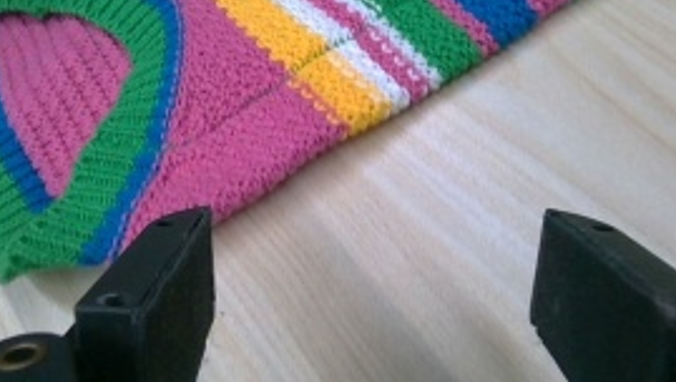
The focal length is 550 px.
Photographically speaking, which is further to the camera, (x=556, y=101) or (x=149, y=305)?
(x=556, y=101)

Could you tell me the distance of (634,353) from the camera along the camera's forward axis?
71 millimetres

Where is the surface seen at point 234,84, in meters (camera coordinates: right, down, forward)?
(-0.030, -0.031, 0.158)

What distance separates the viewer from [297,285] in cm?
14.0

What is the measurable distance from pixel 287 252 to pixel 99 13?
11.2cm

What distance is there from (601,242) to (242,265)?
0.091 meters

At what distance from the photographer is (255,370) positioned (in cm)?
13.3

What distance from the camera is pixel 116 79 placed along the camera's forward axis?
179 mm

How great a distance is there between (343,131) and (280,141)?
0.017m

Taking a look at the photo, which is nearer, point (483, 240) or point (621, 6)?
point (483, 240)

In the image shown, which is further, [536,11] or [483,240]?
[536,11]

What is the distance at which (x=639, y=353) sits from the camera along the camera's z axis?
7.0 cm

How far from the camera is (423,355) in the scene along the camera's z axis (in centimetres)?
12.7

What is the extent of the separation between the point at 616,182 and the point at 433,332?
59 mm

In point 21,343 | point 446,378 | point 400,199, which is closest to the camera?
point 21,343

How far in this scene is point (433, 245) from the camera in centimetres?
13.8

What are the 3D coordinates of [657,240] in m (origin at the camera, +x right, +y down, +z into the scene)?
(0.074, 0.011, 0.129)

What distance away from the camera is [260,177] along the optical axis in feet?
0.463

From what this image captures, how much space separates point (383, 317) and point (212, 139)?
68 mm

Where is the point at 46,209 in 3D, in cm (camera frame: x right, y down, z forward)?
(-8.1, 0.5, 14.9)

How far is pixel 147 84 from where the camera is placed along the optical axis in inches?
6.44

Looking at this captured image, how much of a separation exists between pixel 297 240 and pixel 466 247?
4.3 cm

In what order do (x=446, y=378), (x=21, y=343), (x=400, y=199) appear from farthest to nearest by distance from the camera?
1. (x=400, y=199)
2. (x=446, y=378)
3. (x=21, y=343)
